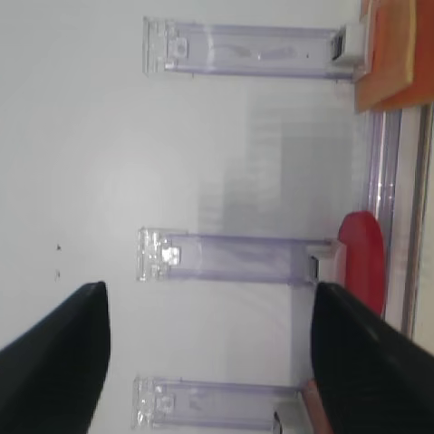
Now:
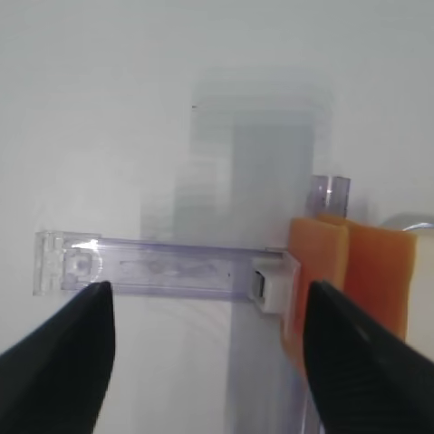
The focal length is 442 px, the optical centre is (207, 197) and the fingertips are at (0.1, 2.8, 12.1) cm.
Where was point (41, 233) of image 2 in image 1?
[147, 18]
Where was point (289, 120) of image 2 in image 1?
out of view
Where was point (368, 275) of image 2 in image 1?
out of view
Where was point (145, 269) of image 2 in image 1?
[233, 53]
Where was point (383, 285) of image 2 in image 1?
out of view
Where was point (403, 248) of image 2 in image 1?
out of view
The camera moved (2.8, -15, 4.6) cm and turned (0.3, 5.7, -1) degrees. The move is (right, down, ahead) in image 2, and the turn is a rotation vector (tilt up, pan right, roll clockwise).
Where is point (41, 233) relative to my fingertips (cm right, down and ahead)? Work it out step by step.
Match in image 1: (147, 18)
Lens distortion: small
Corrected for the turn = (147, 18) rotated by (-0.3, -5.7, 1) degrees = (105, 16)
Shift in y = 16 - 233 = -217 px
Pixels from centre = 16 - 197 = -181 px
Depth = (focal length * move down - pixels from centre * move ahead) / shift = (442 * (-15) - (-181) * 4.6) / (-217) = (-6630 - (-832.6)) / (-217) = -5797.4 / (-217) = 26.7 cm
Right of the camera = (x - centre x) * depth / focal length = (41 - 207) * 26.7 / 442 = -10.0 cm
Down from the camera = (y - centre y) * depth / focal length = (233 - 197) * 26.7 / 442 = 2.2 cm
From the fingertips = (right, down, depth) - fingertips = (-10.0, 2.2, 26.7) - (0.1, 2.8, 12.1) = (-10.1, -0.6, 14.6) cm
Would closing now pinch that exact spot? no
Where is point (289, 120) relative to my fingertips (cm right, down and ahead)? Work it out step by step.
Match in image 1: out of view, so can't triangulate
Depth by eye ~ 27.6 cm
Right of the camera = (x - centre x) * depth / focal length = (289 - 207) * 27.6 / 442 = 5.1 cm
Down from the camera = (y - centre y) * depth / focal length = (120 - 197) * 27.6 / 442 = -4.8 cm
From the fingertips = (right, down, depth) - fingertips = (5.1, -4.8, 27.6) - (0.1, 2.8, 12.1) = (5.0, -7.6, 15.5) cm
Would closing now pinch that exact spot? no
